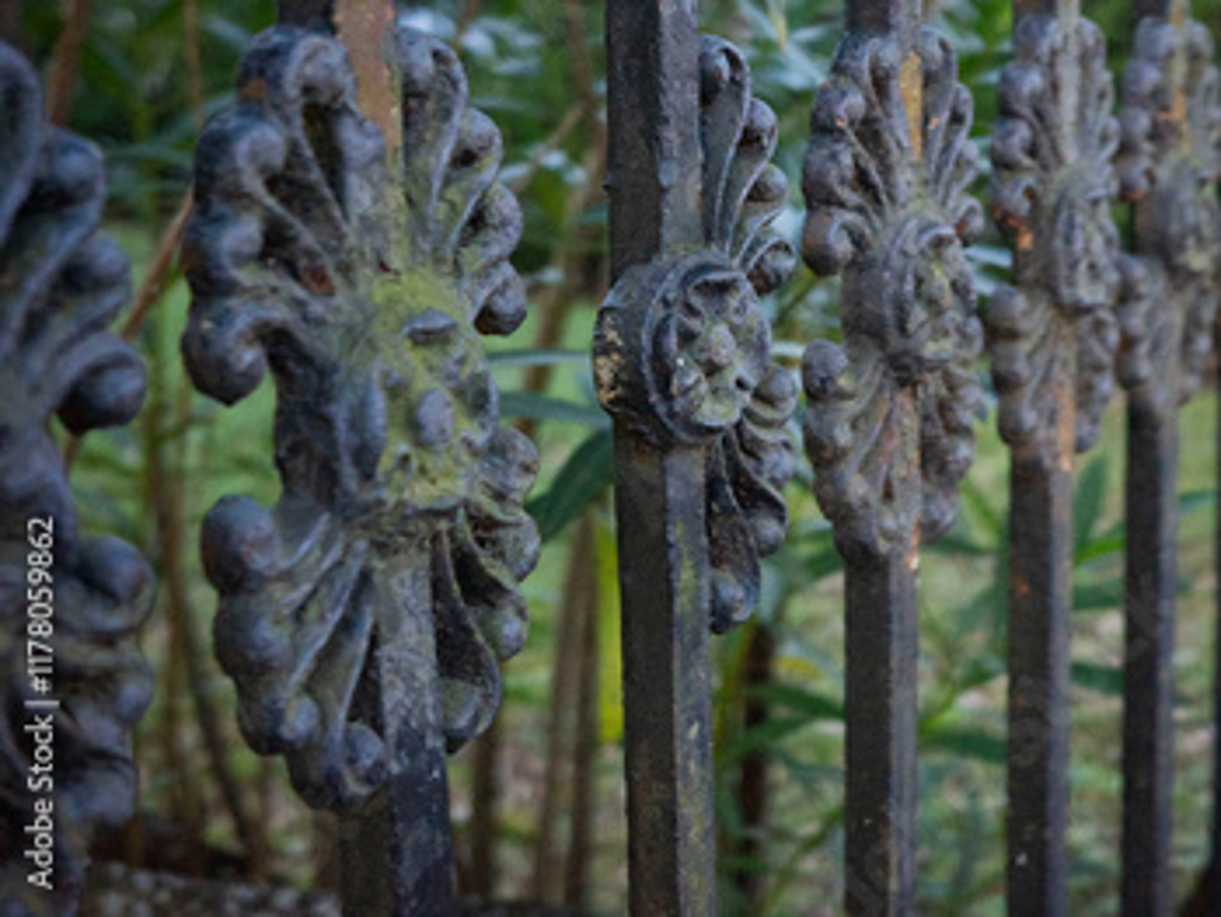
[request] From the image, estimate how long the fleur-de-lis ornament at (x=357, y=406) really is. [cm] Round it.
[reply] Roughly 15 centimetres
